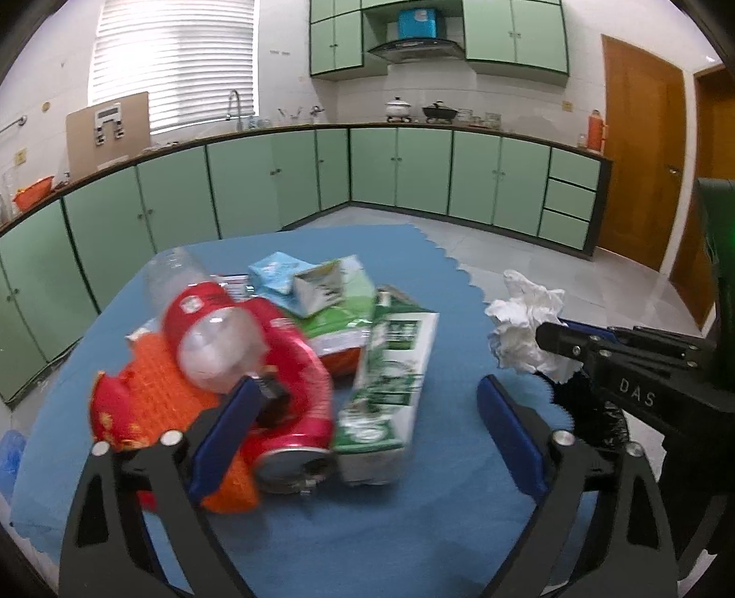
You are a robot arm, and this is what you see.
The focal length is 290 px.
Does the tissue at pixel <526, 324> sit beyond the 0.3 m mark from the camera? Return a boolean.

false

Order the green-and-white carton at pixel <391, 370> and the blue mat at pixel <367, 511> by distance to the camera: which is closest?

the blue mat

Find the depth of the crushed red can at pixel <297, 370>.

0.182 m

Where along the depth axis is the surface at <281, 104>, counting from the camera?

2.105 m

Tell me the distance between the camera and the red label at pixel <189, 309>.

0.153 m

